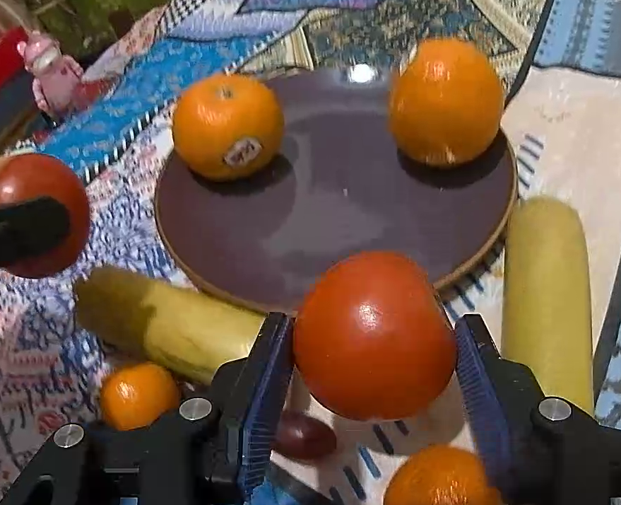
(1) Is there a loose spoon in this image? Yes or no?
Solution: No.
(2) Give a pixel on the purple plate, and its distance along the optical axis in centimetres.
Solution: (242,240), 21.9cm
